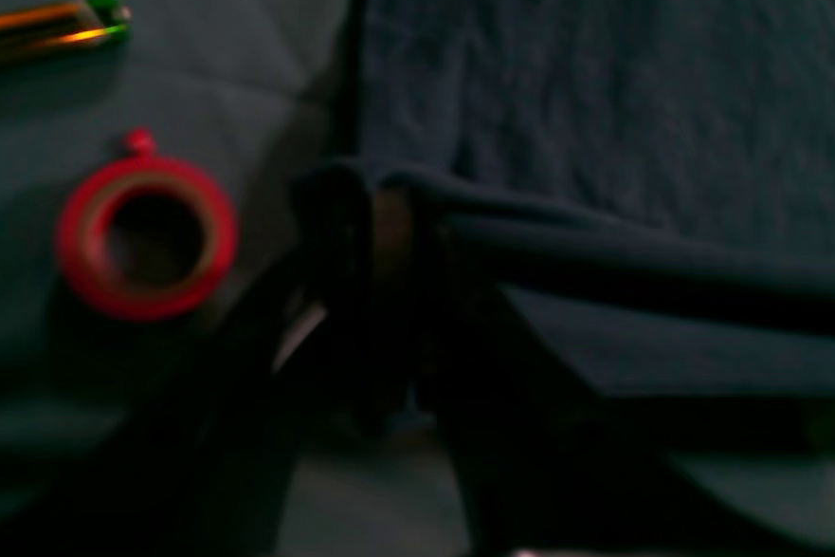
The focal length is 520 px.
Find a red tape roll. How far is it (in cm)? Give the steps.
Pixel: (146, 175)
Opposite edges: (86, 301), (207, 175)
Span in the image = sqrt((207 - 86)**2 + (301 - 175)**2) = 175 px
Actual span ~ 4.9 cm
Distance from the camera = focal length * actual span / span in the image = 520 * 4.9 / 175 = 14.6 cm
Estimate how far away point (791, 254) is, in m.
0.212
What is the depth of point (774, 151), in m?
0.221
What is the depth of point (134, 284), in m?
0.155
